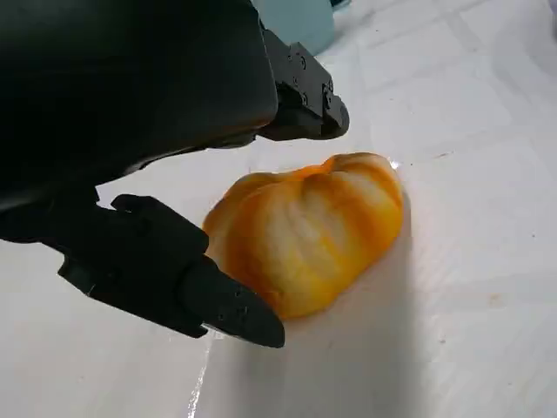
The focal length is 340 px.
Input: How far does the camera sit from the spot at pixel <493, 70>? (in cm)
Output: It's 23.4 cm away.
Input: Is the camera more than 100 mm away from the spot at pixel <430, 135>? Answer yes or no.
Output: Yes.
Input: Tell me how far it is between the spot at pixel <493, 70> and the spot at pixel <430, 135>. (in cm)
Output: Close to 7.4 cm.
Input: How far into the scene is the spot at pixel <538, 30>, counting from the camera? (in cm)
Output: Around 24.1 cm.
